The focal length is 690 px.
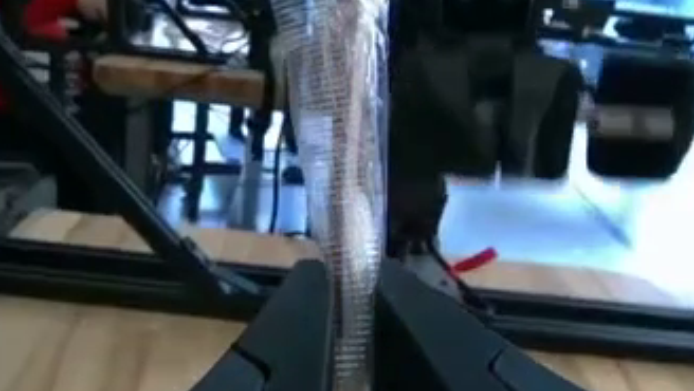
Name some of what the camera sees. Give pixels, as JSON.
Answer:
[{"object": "clear-wrapped toothbrush", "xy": [337, 58]}]

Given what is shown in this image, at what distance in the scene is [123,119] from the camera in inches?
61.38

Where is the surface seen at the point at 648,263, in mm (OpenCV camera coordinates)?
(1227, 275, 2913)

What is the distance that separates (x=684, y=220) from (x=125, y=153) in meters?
2.829

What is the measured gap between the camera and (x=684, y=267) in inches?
114.78

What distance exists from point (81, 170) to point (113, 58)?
43.57 inches

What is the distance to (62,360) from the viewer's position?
0.493m

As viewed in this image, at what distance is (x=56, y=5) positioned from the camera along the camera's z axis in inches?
64.57

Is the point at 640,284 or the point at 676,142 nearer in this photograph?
the point at 676,142

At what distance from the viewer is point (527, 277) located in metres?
0.699

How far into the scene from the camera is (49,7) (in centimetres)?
163.4

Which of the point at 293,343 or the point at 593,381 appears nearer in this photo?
the point at 293,343

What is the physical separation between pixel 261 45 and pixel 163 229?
1163mm

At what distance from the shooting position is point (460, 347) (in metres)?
0.076

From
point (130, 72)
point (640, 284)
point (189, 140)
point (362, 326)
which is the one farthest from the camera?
point (189, 140)

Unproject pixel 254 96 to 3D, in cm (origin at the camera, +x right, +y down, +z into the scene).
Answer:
(-20.5, -21.9, 149.7)

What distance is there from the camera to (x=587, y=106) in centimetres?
31.0

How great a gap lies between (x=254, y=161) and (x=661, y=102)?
8.408 ft
